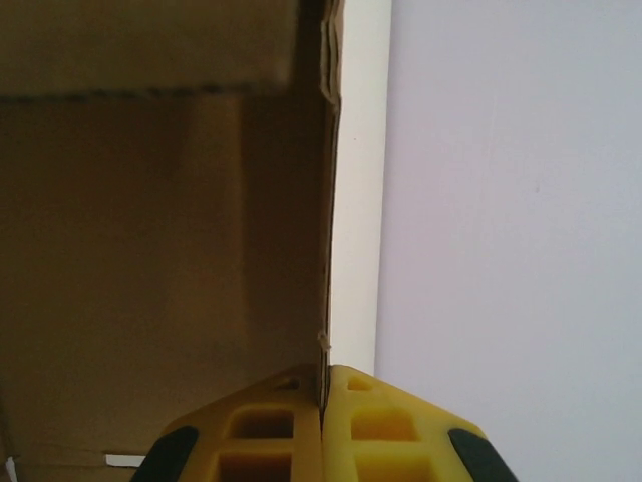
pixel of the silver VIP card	No silver VIP card in view.
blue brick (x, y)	Not in the image.
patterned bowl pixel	Not in view.
